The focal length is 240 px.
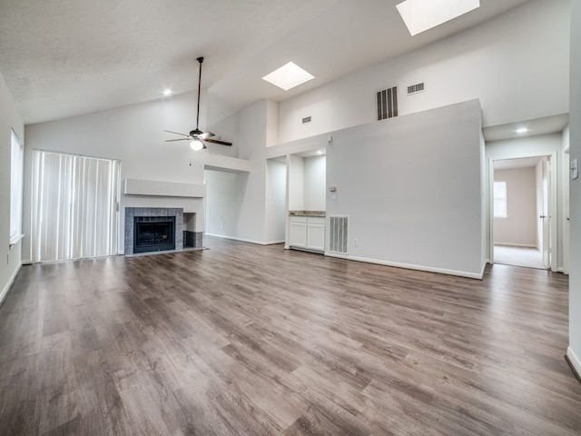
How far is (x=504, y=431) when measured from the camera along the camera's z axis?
1140mm

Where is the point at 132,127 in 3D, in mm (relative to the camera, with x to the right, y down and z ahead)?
(-3562, -2043, 5410)

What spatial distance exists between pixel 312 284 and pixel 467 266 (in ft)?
8.39

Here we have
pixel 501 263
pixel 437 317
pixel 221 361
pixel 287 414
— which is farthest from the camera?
pixel 501 263

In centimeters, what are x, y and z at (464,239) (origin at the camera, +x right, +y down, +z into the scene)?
(280, 34, 386)

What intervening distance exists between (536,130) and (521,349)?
4483 mm

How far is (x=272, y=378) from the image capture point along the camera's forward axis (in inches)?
58.6

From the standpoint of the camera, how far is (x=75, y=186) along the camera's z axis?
4.85 meters

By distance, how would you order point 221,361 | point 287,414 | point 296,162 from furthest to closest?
1. point 296,162
2. point 221,361
3. point 287,414

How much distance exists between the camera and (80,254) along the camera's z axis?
4.97 metres

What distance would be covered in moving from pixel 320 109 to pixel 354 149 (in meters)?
2.28

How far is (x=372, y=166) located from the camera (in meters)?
4.89

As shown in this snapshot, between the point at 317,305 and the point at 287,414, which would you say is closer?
the point at 287,414

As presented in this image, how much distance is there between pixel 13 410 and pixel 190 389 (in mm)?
847

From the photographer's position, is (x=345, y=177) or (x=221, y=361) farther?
(x=345, y=177)

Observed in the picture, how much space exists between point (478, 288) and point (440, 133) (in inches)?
99.6

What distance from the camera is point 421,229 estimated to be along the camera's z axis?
168 inches

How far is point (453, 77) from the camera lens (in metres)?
4.64

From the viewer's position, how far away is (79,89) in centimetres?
347

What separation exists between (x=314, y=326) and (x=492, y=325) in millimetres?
1668

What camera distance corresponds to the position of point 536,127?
421cm

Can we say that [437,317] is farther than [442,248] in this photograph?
No

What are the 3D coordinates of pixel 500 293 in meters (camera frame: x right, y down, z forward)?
(2.75, 0.99, 3.12)
